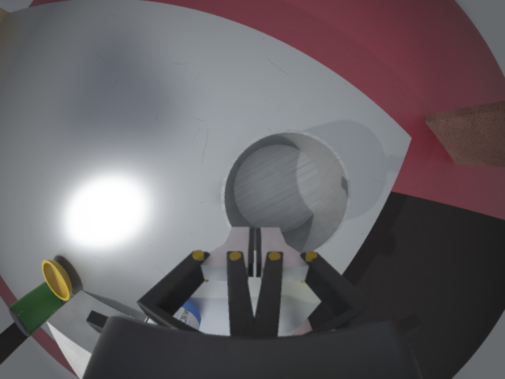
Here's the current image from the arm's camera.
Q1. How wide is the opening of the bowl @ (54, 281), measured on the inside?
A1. 70mm

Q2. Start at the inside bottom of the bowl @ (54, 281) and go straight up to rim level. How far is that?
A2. 21mm

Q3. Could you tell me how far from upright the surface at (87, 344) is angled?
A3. 0°

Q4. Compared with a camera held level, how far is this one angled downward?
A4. 82°

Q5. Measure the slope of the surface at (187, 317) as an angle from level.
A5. 90°

